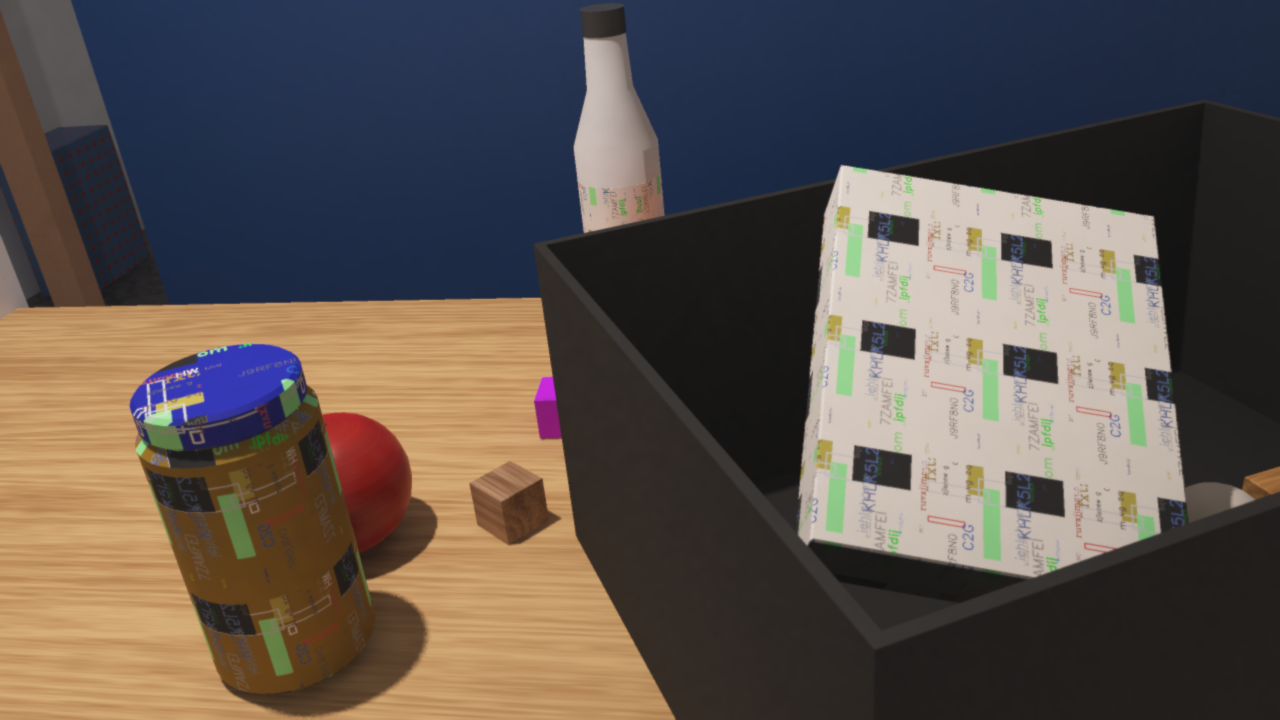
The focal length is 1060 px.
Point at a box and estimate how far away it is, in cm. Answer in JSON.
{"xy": [983, 388], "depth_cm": 38.1}
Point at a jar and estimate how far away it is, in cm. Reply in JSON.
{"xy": [255, 515], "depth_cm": 44.0}
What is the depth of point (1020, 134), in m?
0.971
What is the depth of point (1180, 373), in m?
0.664
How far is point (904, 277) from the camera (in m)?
0.404
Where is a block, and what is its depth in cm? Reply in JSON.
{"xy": [509, 502], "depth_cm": 56.5}
